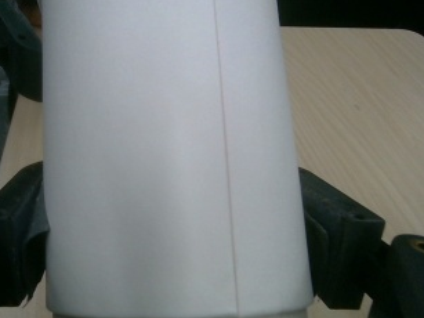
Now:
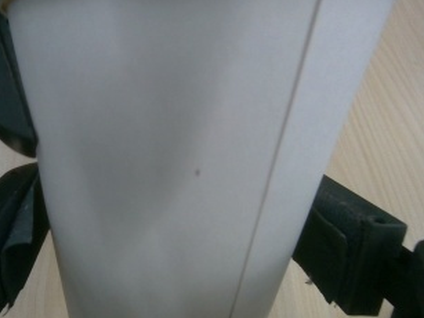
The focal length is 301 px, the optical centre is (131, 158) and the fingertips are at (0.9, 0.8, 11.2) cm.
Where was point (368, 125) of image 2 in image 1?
[307, 142]
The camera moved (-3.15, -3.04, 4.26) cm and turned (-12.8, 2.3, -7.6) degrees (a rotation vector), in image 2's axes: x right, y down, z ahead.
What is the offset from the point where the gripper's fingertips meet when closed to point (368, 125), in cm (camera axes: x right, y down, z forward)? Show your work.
Same point in image 1: (307, 142)
Lens distortion: small
With the camera's turn undone = (307, 142) rotated by (12.8, -2.3, 7.6) degrees = (301, 97)
Disparity in x = 301 - 368 = -67 px
Pixels from centre = 301 - 131 = 170 px
Depth = (focal length * move right - pixels from centre * move ahead) / disparity = (301 * (-3.15) - 170 * 4.26) / (-67) = (-948.15 - 724.2) / (-67) = -1672.35 / (-67) = 25.0 cm
Right of the camera ~ 19.9 cm
Down from the camera ~ -2.8 cm
Offset = (right, down, depth) - fingertips = (19.9, -2.8, 25.0) - (0.9, 0.8, 11.2) = (19.0, -3.6, 13.8) cm
Between the fingers? no
